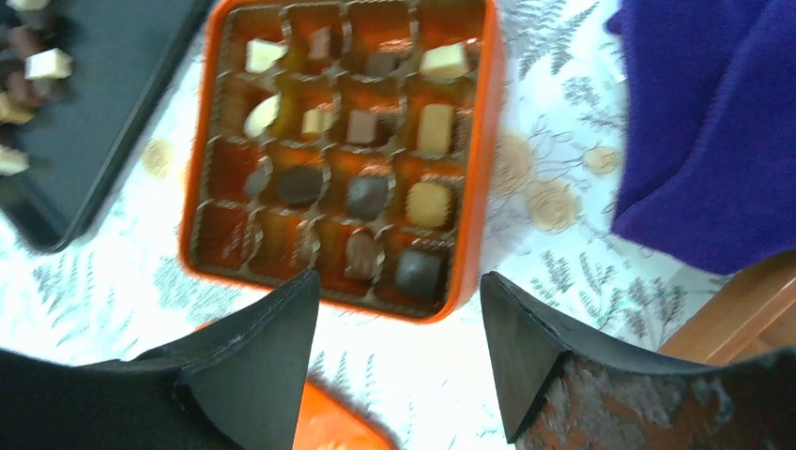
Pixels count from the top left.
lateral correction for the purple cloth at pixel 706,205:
right
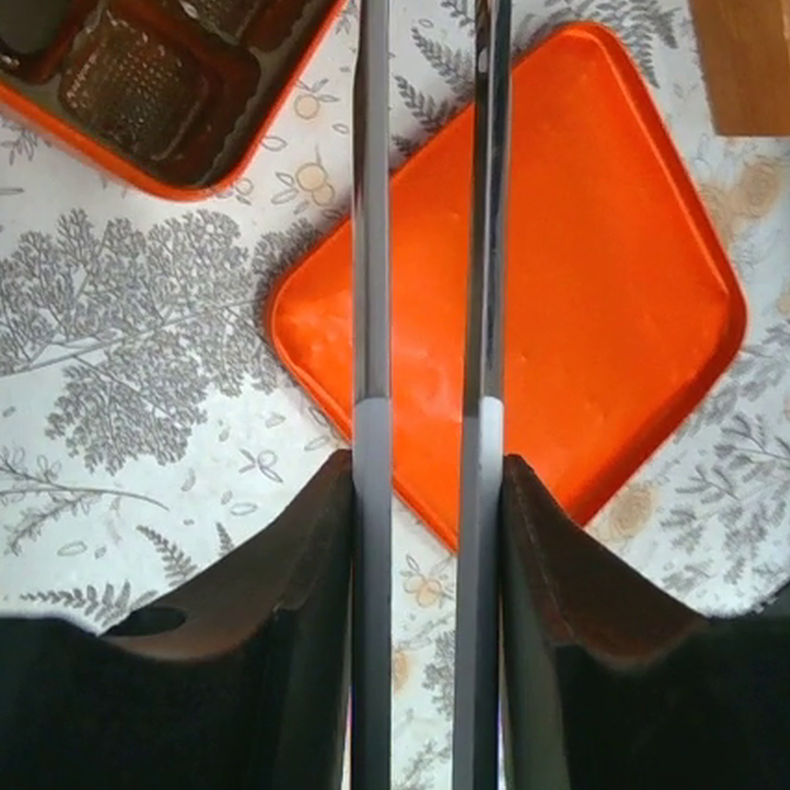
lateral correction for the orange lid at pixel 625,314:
right
